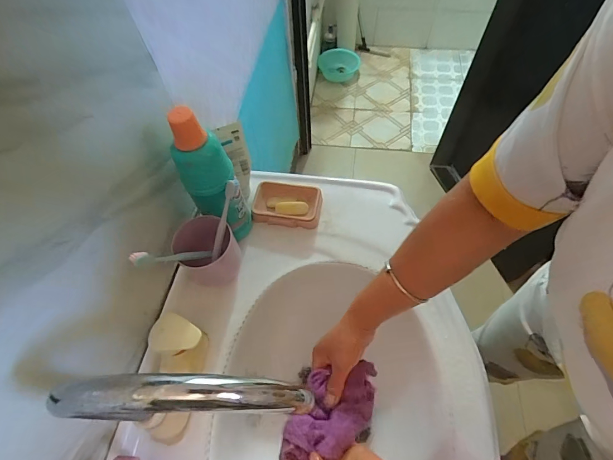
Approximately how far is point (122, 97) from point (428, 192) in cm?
140.5

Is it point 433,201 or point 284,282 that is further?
point 433,201

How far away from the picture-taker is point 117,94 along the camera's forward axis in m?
0.39

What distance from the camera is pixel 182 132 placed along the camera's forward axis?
39.3 centimetres

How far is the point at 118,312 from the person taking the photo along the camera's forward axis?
0.42 metres

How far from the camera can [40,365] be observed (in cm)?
30.7

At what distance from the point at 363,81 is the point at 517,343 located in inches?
60.91

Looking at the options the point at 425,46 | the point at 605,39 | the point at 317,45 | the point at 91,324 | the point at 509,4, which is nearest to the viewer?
the point at 605,39

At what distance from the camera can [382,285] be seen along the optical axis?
42.4 centimetres

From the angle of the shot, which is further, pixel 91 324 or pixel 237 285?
pixel 237 285

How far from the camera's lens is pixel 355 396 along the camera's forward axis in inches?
17.31

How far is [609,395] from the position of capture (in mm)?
271

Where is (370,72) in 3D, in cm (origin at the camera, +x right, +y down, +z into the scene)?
(35.5, -87.0, 182.9)

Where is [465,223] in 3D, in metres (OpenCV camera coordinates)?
(0.170, -0.007, 0.354)

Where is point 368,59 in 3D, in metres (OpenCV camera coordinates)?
(0.359, -0.975, 1.896)

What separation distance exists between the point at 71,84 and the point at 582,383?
57.6 cm

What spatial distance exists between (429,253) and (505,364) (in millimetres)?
481

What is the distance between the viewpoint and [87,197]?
35.0 centimetres

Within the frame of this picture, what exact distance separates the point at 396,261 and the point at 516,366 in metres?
0.47

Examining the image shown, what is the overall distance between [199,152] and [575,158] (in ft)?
1.24

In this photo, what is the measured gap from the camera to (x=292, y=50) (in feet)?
3.73

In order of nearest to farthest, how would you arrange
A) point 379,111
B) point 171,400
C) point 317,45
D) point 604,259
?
point 171,400 < point 604,259 < point 317,45 < point 379,111

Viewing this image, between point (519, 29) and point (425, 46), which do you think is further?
point (425, 46)
